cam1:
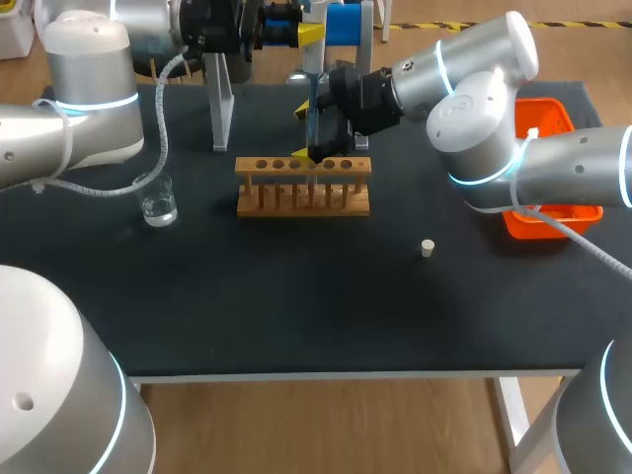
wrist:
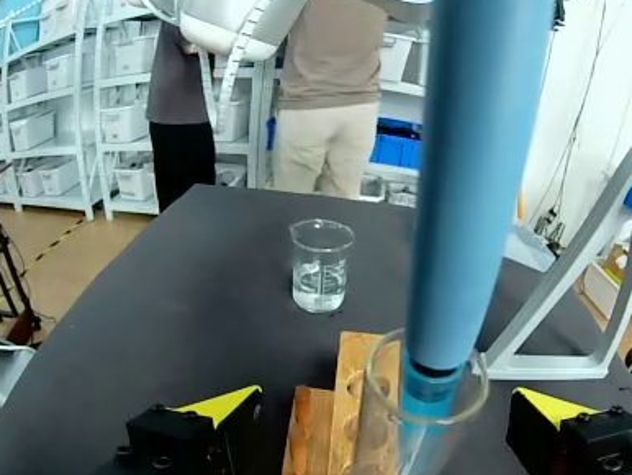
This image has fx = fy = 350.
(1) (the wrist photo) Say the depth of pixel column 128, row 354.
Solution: 29.5 centimeters
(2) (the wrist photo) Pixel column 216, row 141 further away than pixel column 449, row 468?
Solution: Yes
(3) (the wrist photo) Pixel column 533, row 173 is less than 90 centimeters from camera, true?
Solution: No
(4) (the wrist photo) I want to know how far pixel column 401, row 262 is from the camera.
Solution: 46.9 centimeters
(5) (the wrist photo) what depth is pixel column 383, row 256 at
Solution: 47.9 centimeters
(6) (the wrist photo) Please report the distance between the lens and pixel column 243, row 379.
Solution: 28.5 centimeters
